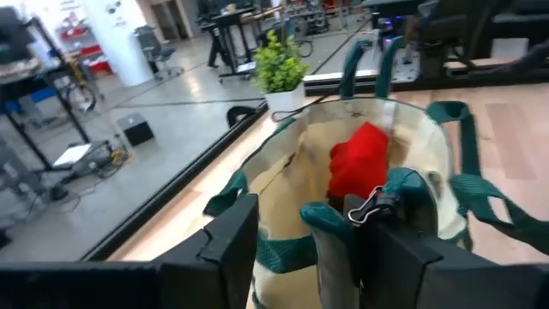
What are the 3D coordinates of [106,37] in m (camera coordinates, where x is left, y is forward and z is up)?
(2.953, 4.777, 2.083)

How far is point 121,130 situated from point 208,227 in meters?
3.759

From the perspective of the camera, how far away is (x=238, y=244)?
73mm

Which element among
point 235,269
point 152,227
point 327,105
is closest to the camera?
point 235,269

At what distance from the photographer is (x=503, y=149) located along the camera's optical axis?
0.375 meters

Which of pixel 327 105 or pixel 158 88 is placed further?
pixel 158 88

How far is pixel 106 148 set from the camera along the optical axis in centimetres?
303.7

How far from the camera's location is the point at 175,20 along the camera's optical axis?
223.67 inches

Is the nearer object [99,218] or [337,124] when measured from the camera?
[337,124]

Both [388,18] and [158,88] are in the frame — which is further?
[158,88]

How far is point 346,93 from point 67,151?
3654 millimetres

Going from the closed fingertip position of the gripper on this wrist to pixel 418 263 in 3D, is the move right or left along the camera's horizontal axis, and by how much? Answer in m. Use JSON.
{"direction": "right", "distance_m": 0.021}

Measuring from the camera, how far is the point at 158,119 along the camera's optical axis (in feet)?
11.918

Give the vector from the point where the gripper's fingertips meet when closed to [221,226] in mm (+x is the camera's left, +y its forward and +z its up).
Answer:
(25, -34, 0)

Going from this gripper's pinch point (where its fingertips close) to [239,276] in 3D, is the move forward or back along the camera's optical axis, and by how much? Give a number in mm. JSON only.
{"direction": "back", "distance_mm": 34}

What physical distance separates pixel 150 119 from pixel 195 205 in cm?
368.2

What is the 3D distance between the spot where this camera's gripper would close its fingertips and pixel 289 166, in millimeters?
153

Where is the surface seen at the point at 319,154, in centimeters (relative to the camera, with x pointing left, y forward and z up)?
(-4.5, 29.1, 0.3)

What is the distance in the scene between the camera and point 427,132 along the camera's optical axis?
21.3cm

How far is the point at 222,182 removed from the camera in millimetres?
461

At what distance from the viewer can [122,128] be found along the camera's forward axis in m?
3.090

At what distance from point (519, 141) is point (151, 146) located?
3096 millimetres

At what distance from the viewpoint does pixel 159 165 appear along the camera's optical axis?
2.548 m

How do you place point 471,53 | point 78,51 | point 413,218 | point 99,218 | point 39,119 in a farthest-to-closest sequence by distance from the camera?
point 78,51, point 39,119, point 99,218, point 471,53, point 413,218

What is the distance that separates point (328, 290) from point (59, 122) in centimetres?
505.0

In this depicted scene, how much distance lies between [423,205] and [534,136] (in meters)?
0.427

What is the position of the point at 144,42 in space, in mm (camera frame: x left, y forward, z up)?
(2523, 5259, 2189)
